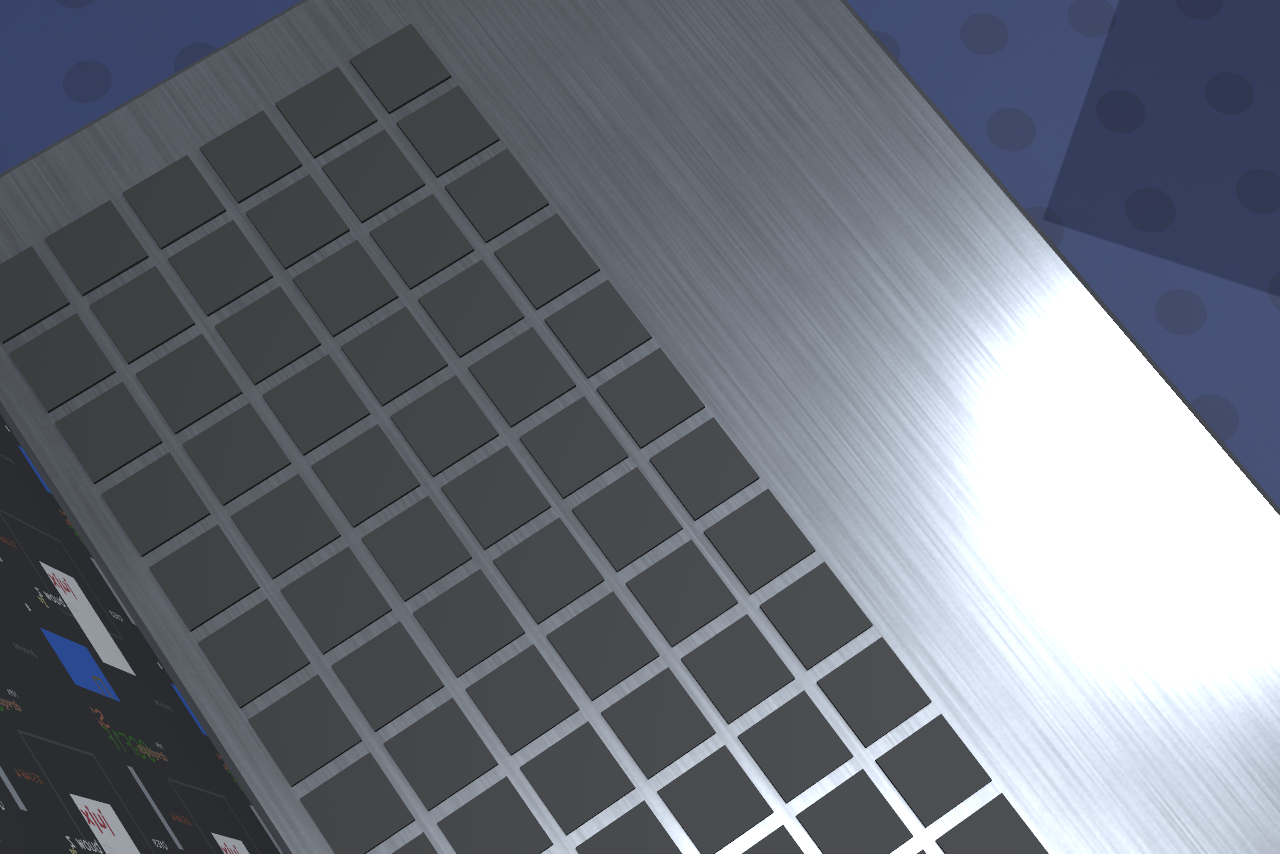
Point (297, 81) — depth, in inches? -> Roughly 20.2 inches
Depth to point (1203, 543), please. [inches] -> Roughly 18.6 inches
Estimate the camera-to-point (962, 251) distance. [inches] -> Roughly 19.5 inches
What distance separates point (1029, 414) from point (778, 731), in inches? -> Roughly 3.4 inches
